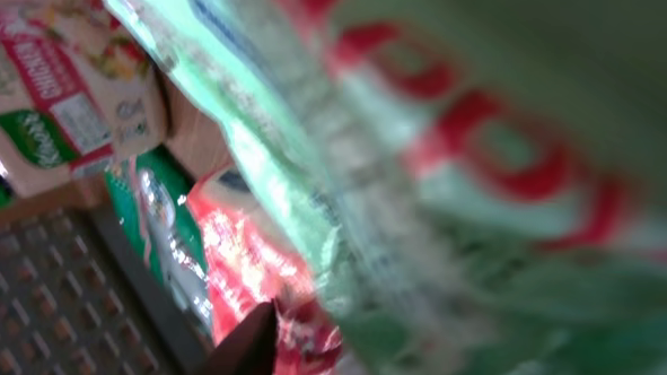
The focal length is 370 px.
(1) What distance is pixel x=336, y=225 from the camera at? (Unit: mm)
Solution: 71 millimetres from the camera.
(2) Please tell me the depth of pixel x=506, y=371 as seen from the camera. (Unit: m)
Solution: Close to 0.061 metres.
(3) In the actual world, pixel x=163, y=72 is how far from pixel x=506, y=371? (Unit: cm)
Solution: It's about 14.5 centimetres.
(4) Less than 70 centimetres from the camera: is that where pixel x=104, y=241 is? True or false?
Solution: True.
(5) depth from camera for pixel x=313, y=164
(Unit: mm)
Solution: 71 millimetres.
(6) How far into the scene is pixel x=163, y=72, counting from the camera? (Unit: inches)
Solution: The camera is 5.6 inches from pixel x=163, y=72.
